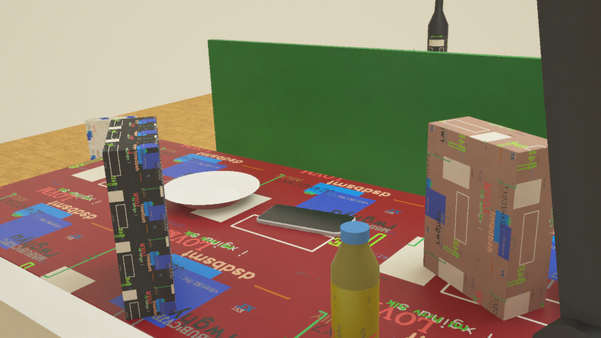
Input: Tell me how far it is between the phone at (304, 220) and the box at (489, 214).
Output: Close to 14.2 in.
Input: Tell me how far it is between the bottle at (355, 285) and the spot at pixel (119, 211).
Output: Close to 11.2 in.
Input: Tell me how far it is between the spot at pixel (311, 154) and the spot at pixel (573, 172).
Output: Close to 42.3 in.
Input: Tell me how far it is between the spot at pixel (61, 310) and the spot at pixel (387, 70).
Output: Close to 44.2 in.
